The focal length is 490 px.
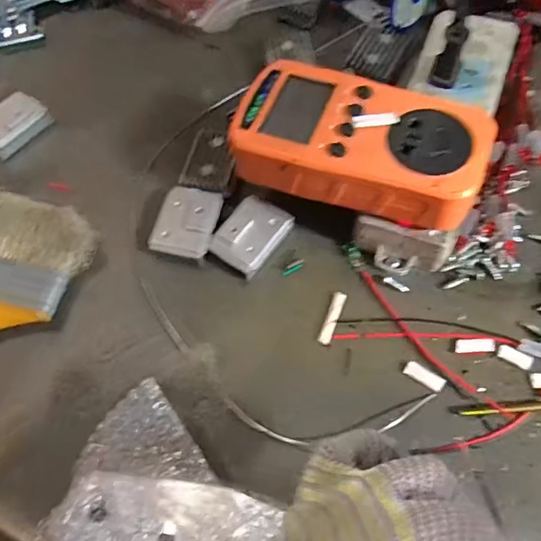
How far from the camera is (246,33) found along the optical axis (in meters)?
0.379

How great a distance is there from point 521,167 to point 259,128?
0.171 meters

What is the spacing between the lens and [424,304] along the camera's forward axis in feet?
0.907

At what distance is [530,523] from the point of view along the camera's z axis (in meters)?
0.226

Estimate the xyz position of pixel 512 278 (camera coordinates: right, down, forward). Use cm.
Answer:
(13.7, 0.5, 27.9)

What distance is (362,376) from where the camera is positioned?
0.261 meters

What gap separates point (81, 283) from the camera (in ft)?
0.933

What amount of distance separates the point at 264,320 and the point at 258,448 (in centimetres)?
7.0

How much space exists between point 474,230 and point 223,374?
0.167 m

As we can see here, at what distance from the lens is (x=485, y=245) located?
0.938 ft

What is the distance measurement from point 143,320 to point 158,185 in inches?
3.67

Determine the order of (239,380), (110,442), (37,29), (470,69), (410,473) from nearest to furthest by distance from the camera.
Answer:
(410,473)
(110,442)
(239,380)
(470,69)
(37,29)

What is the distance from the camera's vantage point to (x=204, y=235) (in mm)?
291

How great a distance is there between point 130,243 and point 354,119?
0.489 ft

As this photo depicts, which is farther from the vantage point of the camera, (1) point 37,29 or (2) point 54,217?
(1) point 37,29

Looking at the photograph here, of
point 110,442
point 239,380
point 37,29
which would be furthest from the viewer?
point 37,29

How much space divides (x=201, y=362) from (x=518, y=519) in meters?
0.171

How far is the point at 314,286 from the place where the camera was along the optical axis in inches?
11.25

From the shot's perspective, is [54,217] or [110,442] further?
[54,217]

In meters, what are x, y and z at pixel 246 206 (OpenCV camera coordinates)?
(-0.014, -0.039, 0.295)

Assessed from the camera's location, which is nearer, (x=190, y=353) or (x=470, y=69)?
(x=190, y=353)

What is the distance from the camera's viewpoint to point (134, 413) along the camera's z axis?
0.219 meters

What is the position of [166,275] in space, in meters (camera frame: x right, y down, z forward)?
(-0.062, 0.003, 0.292)
